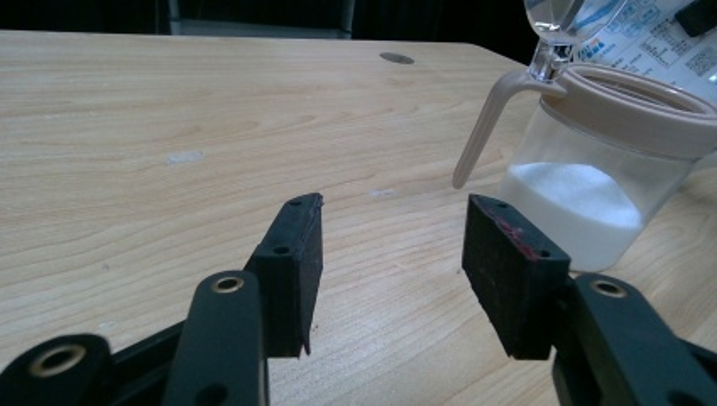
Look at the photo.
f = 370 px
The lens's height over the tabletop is 132 mm.
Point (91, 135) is 0 mm above the tabletop.
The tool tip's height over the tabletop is 60 mm.
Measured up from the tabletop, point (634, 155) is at 73 mm.
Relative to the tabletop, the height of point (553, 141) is 64 mm.
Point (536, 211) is 27 mm above the tabletop.
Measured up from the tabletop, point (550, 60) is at 99 mm.
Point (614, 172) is 63 mm above the tabletop.
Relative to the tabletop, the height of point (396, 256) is 0 mm.
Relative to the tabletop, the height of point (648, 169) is 68 mm.
